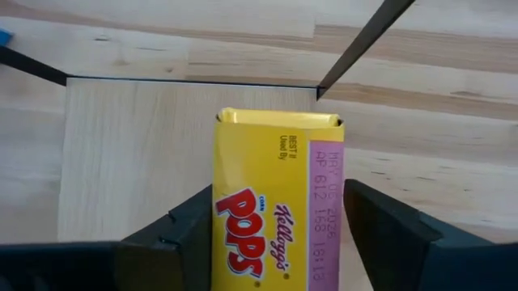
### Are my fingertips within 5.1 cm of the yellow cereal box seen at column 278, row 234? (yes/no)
Yes

